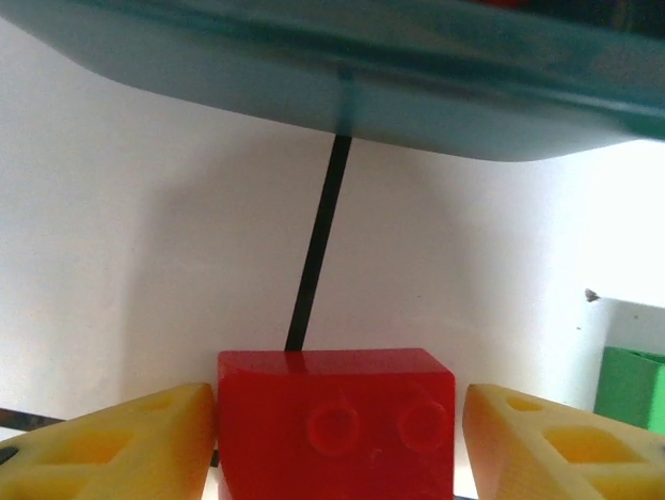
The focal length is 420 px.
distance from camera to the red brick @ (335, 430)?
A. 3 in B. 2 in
A
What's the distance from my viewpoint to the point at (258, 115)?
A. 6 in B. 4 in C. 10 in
B
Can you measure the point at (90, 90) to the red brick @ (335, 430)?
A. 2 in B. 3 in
B
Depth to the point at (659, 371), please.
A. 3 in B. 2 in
A
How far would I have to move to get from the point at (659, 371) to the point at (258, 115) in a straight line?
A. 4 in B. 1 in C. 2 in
A
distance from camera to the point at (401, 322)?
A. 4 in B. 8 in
A
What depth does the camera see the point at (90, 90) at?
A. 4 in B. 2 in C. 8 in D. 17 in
A
